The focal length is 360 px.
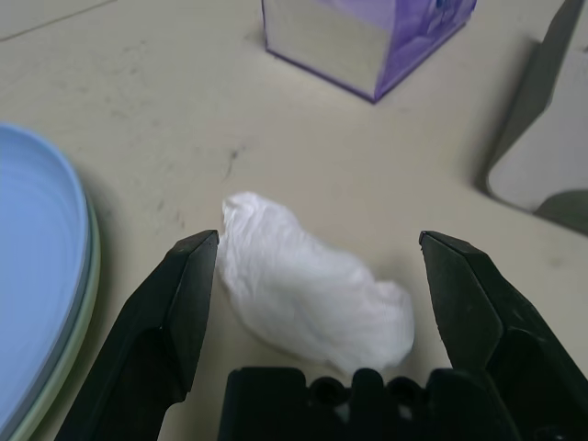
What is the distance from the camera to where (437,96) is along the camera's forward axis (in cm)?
22.3

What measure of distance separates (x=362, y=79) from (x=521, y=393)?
0.187 metres

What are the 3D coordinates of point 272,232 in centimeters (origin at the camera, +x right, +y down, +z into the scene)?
(-0.8, 0.4, 14.1)

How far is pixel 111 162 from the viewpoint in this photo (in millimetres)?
211

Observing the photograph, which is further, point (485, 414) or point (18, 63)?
point (18, 63)

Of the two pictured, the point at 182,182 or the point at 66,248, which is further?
the point at 182,182

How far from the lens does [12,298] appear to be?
15.4 centimetres

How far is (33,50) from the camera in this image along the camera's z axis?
287 mm

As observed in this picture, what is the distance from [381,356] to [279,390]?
76mm

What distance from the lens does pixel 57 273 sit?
0.158 m

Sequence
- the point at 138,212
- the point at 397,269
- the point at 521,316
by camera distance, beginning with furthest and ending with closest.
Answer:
the point at 138,212 > the point at 397,269 > the point at 521,316

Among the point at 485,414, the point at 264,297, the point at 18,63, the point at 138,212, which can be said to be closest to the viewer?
the point at 485,414

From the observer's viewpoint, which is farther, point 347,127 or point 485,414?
point 347,127

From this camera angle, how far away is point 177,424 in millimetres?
132

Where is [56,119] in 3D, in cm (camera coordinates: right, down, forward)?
(-15.6, -6.7, 23.7)

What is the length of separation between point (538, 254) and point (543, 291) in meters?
0.018

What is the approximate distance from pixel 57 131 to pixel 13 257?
10.3cm

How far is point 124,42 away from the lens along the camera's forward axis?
28.4cm

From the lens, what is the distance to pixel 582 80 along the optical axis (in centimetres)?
13.7

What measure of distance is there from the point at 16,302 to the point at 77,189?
54 mm

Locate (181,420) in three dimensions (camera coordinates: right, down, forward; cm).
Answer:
(-4.1, 7.4, 13.3)

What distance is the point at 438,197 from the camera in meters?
0.181

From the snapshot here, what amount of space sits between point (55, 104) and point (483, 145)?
0.275 metres
